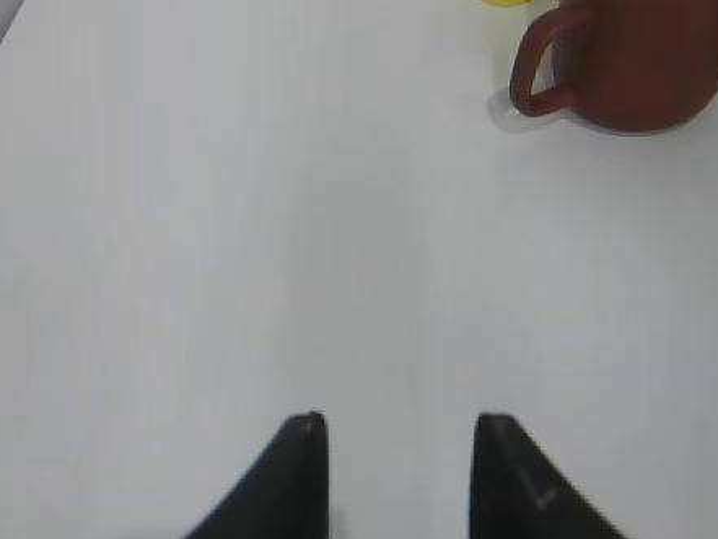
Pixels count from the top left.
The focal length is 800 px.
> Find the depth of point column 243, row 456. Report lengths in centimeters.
31.6 cm.
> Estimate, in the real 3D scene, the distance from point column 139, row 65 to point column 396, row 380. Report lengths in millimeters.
Close to 281 mm.
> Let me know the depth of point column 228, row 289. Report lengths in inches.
About 14.7 in from the camera.
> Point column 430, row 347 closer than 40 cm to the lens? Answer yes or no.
Yes
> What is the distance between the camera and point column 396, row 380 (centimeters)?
I'd estimate 33.2 cm.
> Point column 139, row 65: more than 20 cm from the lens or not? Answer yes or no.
Yes
